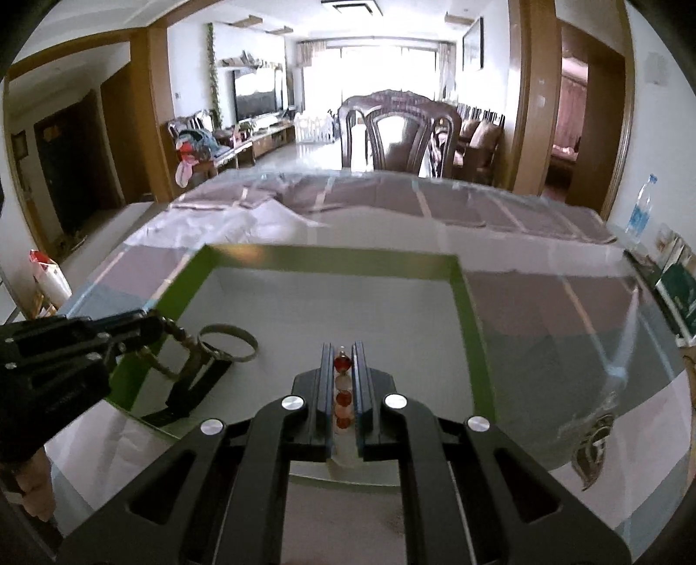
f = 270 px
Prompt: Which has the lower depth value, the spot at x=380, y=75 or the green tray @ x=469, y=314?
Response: the green tray @ x=469, y=314

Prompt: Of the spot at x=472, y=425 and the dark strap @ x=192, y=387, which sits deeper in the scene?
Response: the dark strap @ x=192, y=387

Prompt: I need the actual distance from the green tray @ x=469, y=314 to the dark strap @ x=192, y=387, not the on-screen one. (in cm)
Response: 24.9 cm

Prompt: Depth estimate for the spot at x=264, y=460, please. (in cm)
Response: 5.0 cm

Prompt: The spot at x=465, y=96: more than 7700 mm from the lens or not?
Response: no

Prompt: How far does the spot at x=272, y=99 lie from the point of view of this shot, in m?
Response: 4.067 m

